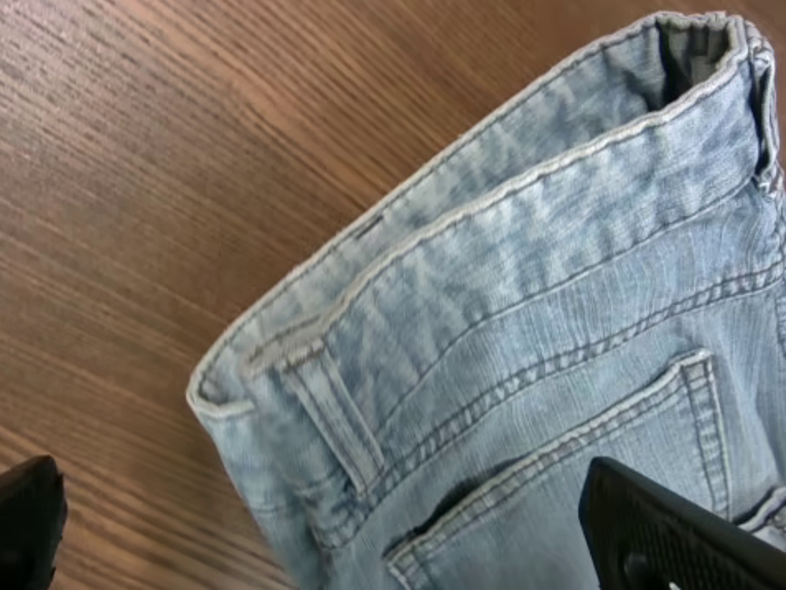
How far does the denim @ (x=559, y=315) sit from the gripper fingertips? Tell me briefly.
The fingertips are 12.9 centimeters from the denim @ (x=559, y=315).
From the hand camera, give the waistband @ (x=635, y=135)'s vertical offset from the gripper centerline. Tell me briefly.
Looks like 4.2 centimeters up.
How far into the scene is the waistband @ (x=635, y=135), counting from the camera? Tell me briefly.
It's 17.7 centimeters away.
